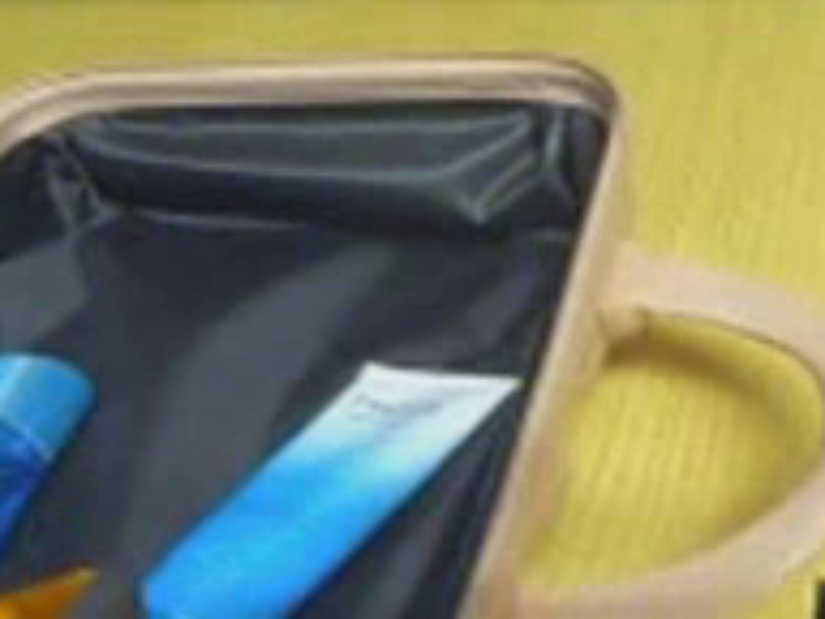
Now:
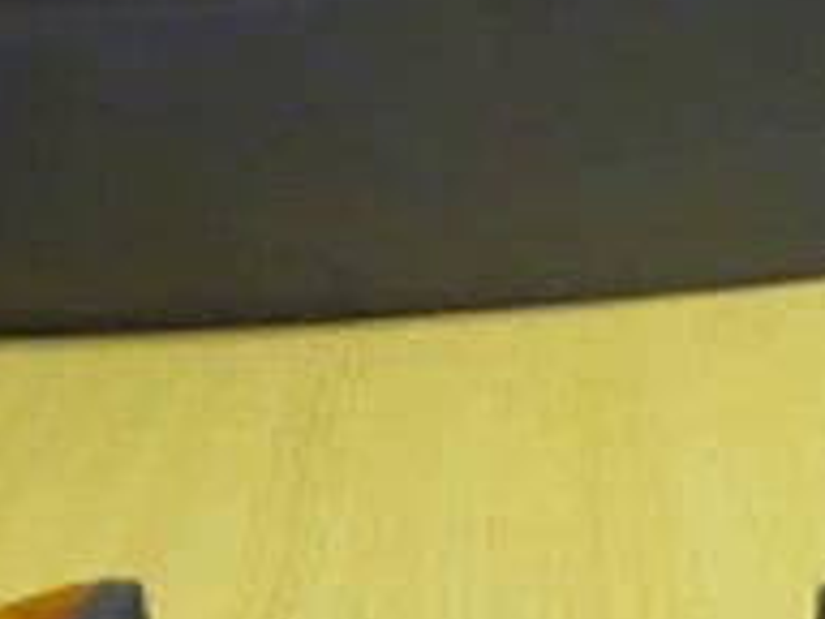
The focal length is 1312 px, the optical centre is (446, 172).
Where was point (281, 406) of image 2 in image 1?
out of view
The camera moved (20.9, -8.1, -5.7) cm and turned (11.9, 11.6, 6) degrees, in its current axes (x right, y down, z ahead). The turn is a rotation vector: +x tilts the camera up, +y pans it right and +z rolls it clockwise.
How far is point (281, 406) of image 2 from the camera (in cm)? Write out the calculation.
Match in image 1: out of view, so can't triangulate
Depth ≈ 55.9 cm
